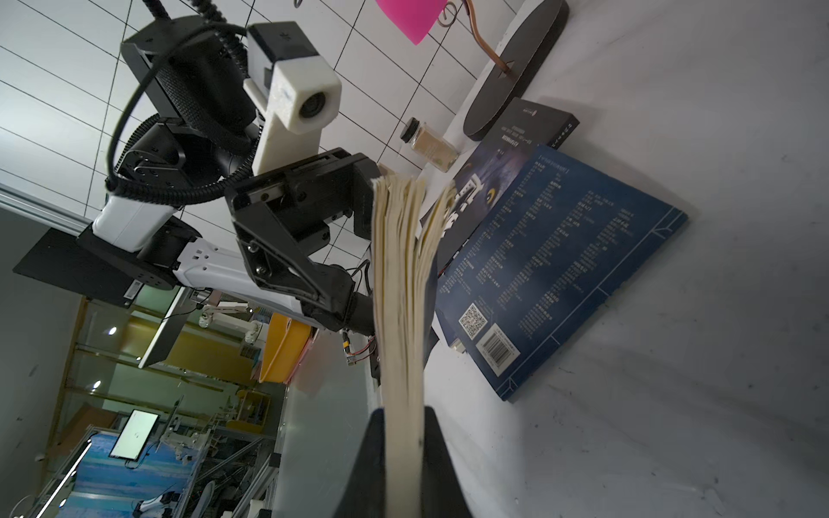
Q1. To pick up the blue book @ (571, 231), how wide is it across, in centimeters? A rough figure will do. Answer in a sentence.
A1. The width of the blue book @ (571, 231) is 13cm.

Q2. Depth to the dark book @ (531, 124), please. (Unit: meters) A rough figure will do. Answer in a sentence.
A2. Looking through the camera, the dark book @ (531, 124) is about 0.32m away.

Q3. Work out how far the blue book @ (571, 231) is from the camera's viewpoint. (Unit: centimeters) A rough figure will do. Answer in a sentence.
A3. From the viewpoint of this photo, the blue book @ (571, 231) is 23cm away.

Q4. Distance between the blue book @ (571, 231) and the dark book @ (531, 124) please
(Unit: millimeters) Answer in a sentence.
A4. The straight-line distance between the blue book @ (571, 231) and the dark book @ (531, 124) is 151mm.

